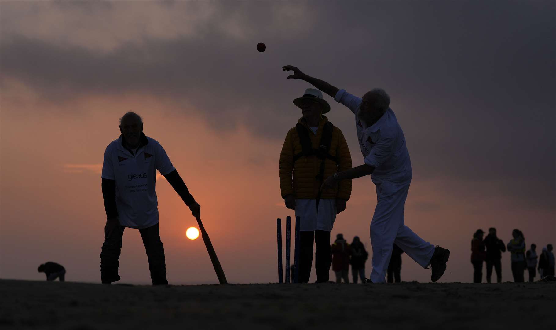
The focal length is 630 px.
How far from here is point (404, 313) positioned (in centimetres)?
389

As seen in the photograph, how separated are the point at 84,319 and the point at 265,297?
1.52 m

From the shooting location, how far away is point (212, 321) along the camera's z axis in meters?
3.51

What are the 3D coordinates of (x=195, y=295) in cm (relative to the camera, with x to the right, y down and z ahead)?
(-61, 98, 470)

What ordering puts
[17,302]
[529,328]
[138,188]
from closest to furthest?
[529,328] < [17,302] < [138,188]

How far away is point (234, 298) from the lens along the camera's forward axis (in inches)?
182

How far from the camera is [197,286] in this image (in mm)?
5723

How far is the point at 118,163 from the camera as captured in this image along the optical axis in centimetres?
688

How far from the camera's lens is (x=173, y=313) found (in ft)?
12.4

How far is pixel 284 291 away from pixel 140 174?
255 cm

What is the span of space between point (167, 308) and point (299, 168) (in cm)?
376

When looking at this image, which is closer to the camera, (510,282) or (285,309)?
(285,309)

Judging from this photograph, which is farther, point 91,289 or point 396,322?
point 91,289

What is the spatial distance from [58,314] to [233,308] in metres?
1.06

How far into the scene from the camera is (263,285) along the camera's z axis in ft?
20.0

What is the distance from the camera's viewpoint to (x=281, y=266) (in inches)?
308

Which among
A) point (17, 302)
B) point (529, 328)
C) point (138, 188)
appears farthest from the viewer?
point (138, 188)

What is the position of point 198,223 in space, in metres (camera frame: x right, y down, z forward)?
(-0.90, 0.67, 7.17)

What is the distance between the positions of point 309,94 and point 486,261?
1185 cm

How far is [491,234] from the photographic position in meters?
17.5

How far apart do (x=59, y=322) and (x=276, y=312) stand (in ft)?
4.14

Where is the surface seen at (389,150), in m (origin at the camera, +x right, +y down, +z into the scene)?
(1.19, -0.15, 6.68)
